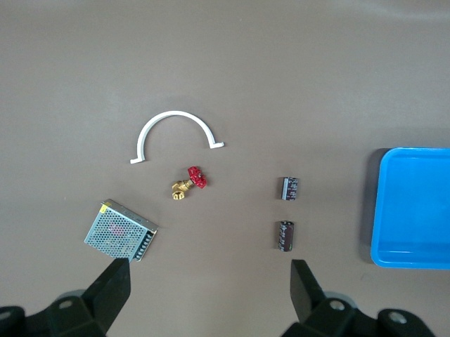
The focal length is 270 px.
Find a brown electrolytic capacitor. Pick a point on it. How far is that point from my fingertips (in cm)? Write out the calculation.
Where the fingertips would meet: pixel (210, 274), depth ≈ 16.4 cm
Brown electrolytic capacitor: pixel (286, 226), depth ≈ 58.7 cm
Ahead = object depth - fingertip depth = 58.7 - 16.4 = 42.3 cm
Right of the fingertips ≈ 13.8 cm
Down from the fingertips ≈ 5.6 cm
Straight-line distance = √(ahead² + right² + down²) = √(42.3² + 13.8² + 5.6²) = 44.8 cm
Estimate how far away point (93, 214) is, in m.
0.62
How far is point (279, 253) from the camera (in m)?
0.62
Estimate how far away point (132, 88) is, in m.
0.57
